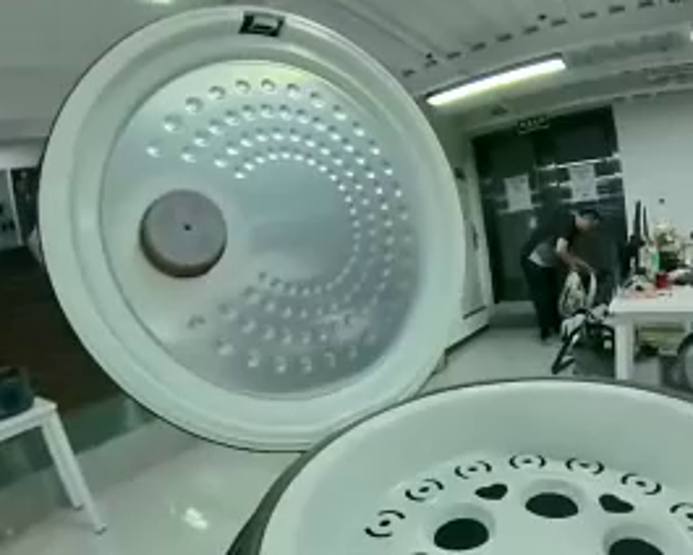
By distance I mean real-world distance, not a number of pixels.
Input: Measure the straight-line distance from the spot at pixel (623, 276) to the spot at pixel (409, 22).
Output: Roughly 240.1 cm.
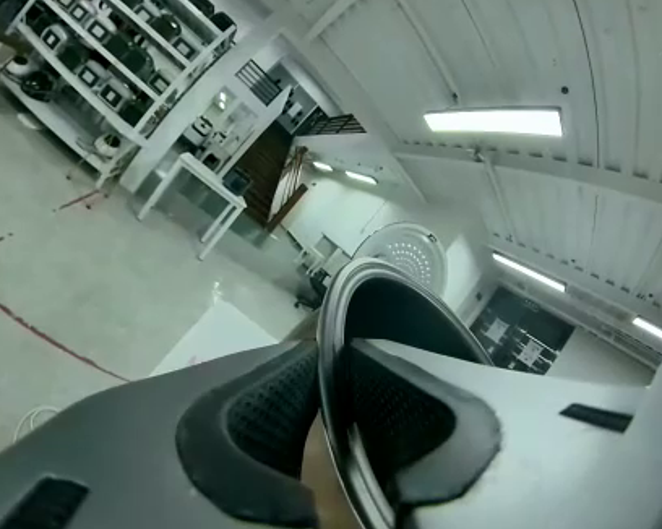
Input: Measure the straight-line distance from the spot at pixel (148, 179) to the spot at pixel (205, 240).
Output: Roughly 99.2 cm.
